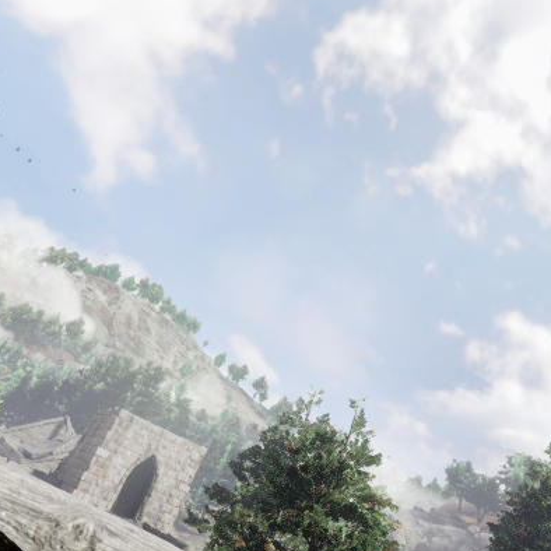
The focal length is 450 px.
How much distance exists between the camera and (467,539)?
7566 centimetres

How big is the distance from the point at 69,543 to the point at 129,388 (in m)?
63.8

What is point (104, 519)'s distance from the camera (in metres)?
3.15

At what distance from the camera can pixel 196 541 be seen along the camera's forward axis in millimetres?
56078

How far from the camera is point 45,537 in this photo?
2909 mm

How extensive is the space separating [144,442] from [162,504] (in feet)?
11.8

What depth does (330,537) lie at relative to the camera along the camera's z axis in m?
11.3

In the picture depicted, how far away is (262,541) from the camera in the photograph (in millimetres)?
11605

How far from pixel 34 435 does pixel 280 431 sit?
36.0 meters

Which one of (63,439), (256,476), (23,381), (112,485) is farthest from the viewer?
(23,381)

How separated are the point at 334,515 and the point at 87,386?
57.1m

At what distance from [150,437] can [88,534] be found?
88.7 feet

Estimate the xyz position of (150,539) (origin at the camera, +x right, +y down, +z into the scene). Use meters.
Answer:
(-0.77, 1.71, 3.26)

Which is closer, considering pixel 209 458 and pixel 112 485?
pixel 112 485

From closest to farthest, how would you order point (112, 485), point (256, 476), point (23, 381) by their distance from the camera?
point (256, 476) → point (112, 485) → point (23, 381)

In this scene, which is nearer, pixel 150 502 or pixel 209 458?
pixel 150 502

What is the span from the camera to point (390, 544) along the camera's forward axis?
10.8 metres

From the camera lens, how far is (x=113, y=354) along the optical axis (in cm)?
6571

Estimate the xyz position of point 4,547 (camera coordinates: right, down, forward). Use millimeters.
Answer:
(-1458, 1489, 2869)

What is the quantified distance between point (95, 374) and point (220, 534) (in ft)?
184

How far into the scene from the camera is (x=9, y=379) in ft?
241

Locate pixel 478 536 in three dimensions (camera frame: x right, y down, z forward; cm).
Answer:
(3322, 4143, 7203)
